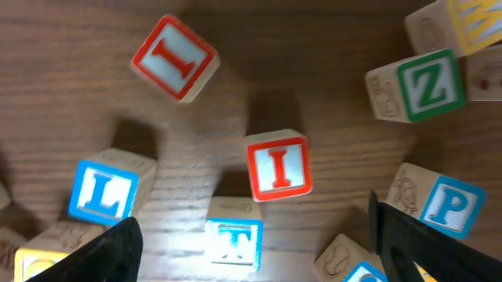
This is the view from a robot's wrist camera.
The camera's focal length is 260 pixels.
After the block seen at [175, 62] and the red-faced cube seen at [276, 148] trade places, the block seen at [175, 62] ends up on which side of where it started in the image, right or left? right
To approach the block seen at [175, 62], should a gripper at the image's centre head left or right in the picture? left
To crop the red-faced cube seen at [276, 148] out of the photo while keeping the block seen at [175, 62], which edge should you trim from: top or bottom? bottom
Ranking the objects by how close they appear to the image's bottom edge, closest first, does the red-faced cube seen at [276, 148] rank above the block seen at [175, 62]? yes
